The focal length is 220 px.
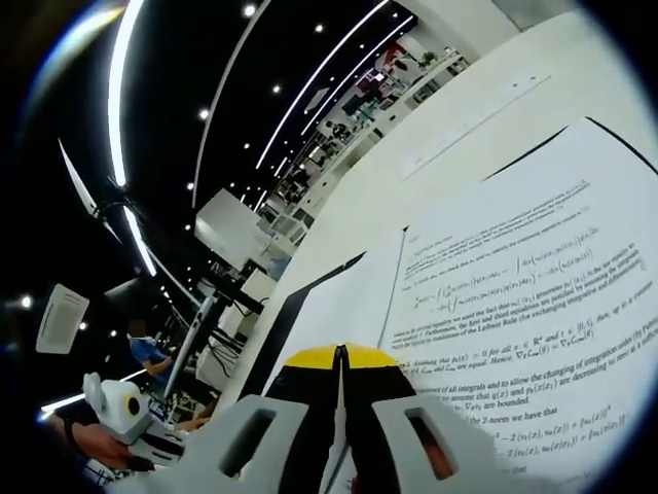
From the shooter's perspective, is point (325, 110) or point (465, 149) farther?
point (325, 110)

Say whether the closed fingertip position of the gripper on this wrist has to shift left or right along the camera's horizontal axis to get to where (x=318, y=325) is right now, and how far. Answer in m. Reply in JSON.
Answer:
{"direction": "left", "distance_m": 0.025}

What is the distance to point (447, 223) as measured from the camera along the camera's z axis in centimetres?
14.9

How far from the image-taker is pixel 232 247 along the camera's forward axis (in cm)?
407.5

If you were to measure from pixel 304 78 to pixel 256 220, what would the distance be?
3.402 metres

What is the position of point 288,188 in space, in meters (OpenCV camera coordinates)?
(-1.163, -1.514, 4.974)

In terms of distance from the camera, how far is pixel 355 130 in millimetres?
5013

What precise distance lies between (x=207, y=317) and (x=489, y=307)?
46.7 cm

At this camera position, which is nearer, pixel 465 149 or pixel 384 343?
pixel 384 343

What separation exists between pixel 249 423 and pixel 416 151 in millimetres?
416

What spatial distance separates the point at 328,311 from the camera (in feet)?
0.768

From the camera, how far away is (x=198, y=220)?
3.998m

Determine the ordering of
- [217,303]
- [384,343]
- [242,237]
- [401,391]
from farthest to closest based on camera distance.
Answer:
[242,237] > [217,303] > [384,343] > [401,391]

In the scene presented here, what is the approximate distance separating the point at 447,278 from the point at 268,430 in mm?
118

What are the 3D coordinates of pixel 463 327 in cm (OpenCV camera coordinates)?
(6.1, 3.6, 8.8)

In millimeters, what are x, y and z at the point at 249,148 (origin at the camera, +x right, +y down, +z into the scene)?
(-2021, -2384, 4329)

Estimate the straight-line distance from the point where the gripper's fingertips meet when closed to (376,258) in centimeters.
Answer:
11.3

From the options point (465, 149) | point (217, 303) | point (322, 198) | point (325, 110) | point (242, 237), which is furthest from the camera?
point (325, 110)

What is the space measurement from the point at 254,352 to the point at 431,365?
0.386m

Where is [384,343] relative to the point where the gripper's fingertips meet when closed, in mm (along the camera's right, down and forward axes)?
(26, -3, 4)

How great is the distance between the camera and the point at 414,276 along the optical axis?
14.7cm

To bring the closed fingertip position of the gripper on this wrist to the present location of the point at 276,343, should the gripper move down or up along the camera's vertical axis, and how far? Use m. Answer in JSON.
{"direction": "down", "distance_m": 0.082}

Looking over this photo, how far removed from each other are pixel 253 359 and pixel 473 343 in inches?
15.35

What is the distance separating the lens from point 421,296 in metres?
0.128

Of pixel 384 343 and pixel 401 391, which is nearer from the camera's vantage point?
pixel 401 391

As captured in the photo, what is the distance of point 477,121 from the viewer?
0.697 feet

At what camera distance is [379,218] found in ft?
0.959
